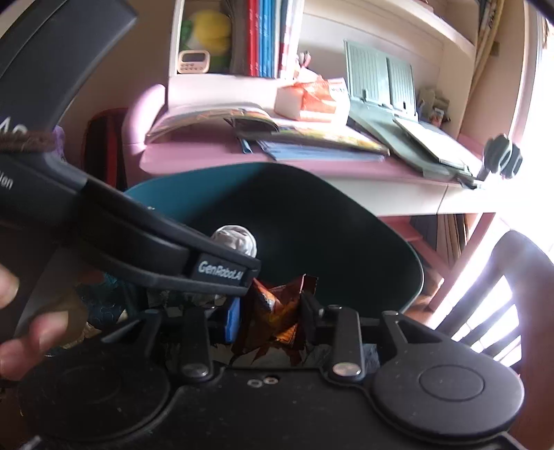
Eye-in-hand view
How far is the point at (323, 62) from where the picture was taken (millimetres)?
706 millimetres
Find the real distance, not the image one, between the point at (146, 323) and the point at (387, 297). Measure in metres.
0.204 metres
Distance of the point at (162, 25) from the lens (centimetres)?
53.6 centimetres
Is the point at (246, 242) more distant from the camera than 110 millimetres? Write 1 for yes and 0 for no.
1
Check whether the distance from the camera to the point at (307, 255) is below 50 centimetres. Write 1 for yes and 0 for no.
1
